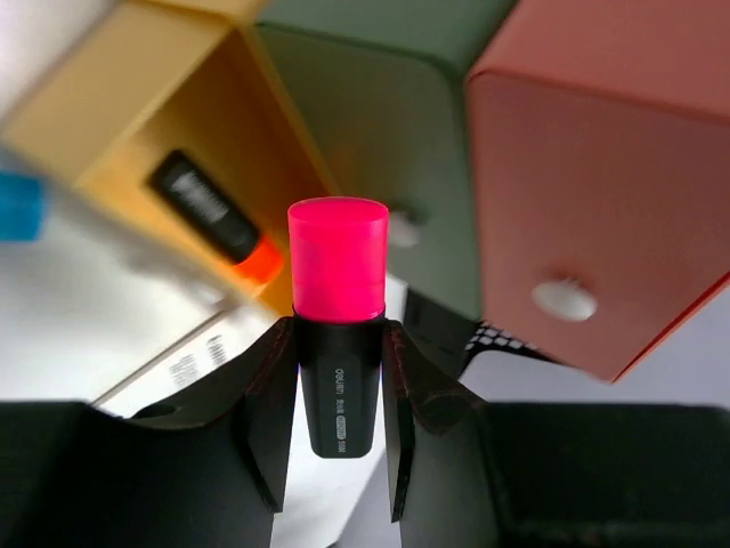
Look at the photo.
**Question:** Point to a pink cap, then give the depth in m. Write "NOT_FOUND" for anything that's not in the picture.
**Answer:** (339, 314), 0.12 metres

**Question:** Of the point at (414, 129) and the point at (437, 51), which has the smaller depth?
**Answer:** the point at (437, 51)

